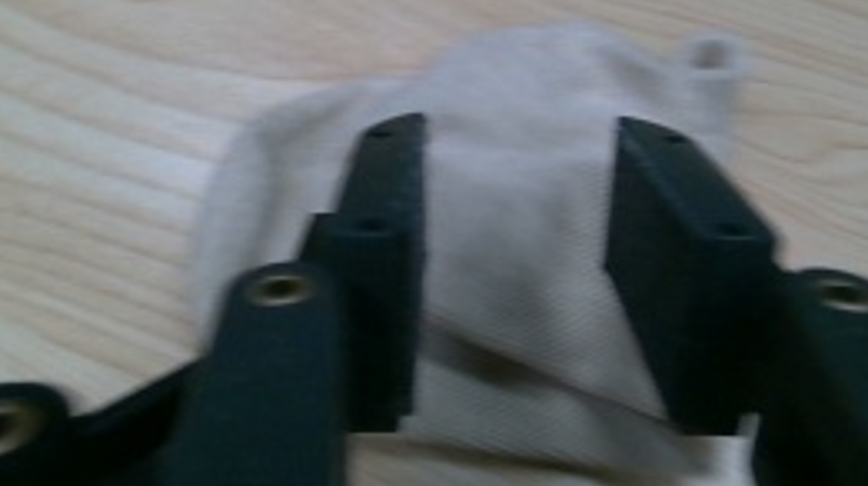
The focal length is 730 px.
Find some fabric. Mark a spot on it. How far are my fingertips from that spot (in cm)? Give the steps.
Where the fingertips would meet: pixel (518, 194), depth ≈ 11.2 cm
Fabric: pixel (533, 374), depth ≈ 11.8 cm
Forward = object depth − fingertip depth = 11.8 − 11.2 = 0.6 cm
Right of the fingertips ≈ 0.3 cm
Down from the fingertips ≈ 3.0 cm
Straight-line distance = √(forward² + right² + down²) = √(0.6² + 0.3² + 3.0²) = 3.1 cm
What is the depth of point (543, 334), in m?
0.12
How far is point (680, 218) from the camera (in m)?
0.08
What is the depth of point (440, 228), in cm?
10.5
